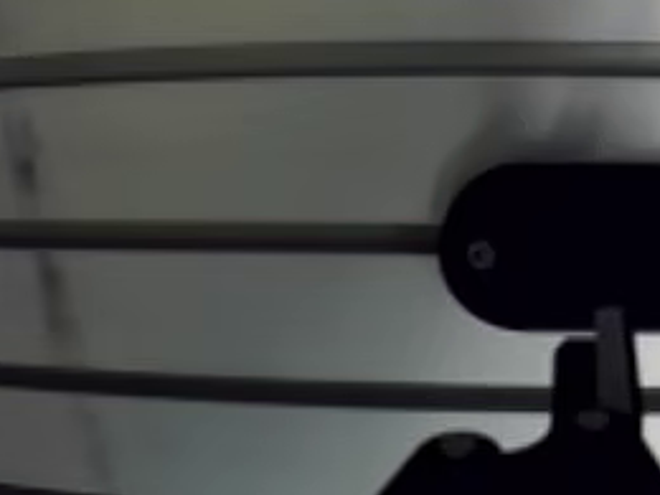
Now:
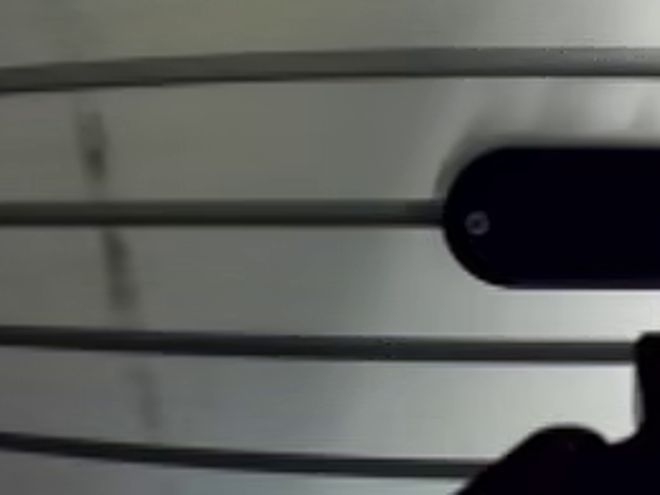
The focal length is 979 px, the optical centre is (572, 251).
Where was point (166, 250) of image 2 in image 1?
[109, 276]
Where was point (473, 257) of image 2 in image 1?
[472, 293]
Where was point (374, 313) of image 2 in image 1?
[354, 354]
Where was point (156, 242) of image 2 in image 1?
[97, 267]
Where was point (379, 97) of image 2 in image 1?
[359, 99]
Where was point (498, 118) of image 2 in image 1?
[508, 125]
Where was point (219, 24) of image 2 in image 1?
[167, 10]
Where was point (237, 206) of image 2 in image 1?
[192, 227]
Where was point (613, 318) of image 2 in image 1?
hidden
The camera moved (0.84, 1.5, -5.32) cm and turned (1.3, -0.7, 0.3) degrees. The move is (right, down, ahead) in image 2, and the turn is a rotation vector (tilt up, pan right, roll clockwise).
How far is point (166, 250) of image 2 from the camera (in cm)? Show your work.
Same point in image 1: (109, 276)
Lens distortion: too large to triangulate
Depth by eye ≈ 32.3 cm
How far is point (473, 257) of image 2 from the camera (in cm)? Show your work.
Same point in image 1: (472, 293)
Lens distortion: small
With the camera's turn undone = (472, 293) rotated by (-1.3, 0.7, -0.3) degrees = (484, 316)
Parallax in y = 316 - 257 = 59 px
Pixels from centre = 316 - 251 = 65 px
Depth = (focal length · move down - pixels from centre · move ahead) / parallax = (979 · 1.5 - 65 · (-5.32)) / 59 = (1468.5 - (-345.8)) / 59 = 1814.3 / 59 = 30.8 cm
